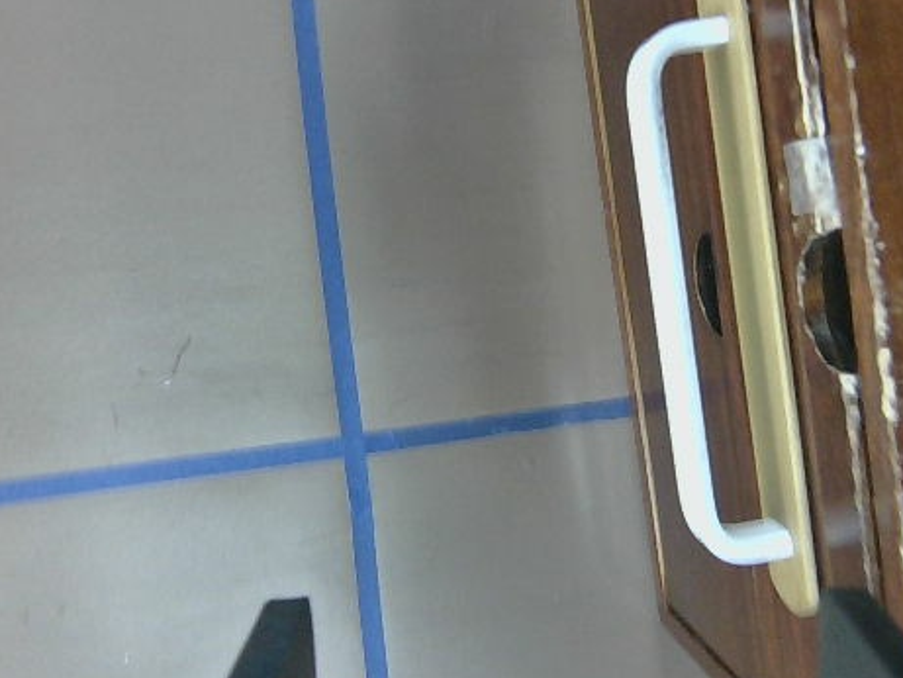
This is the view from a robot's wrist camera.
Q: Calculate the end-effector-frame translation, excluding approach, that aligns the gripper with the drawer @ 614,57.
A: right by 1.5 inches / up by 5.2 inches
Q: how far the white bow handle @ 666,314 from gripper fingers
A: 5.4 inches
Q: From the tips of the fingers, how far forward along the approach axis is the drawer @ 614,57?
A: 9.7 inches
